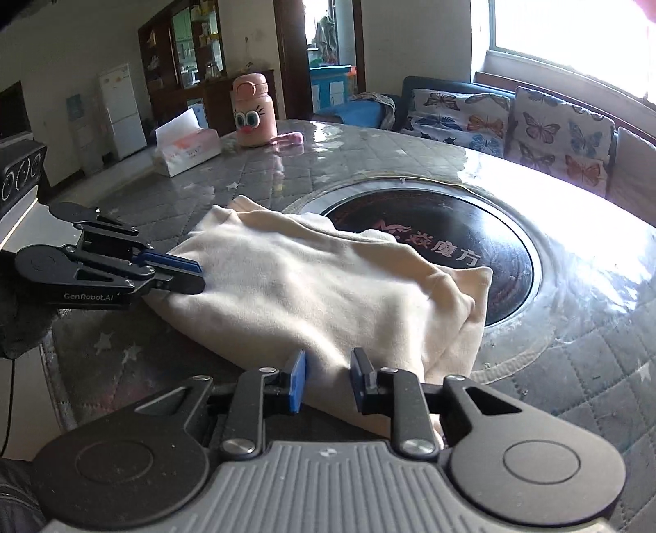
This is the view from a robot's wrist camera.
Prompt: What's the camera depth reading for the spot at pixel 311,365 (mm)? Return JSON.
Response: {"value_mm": 148}

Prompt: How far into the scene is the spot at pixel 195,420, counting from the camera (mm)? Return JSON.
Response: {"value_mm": 67}

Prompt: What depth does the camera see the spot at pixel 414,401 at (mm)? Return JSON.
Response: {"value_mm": 75}

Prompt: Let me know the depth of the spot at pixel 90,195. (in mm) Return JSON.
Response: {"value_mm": 2666}

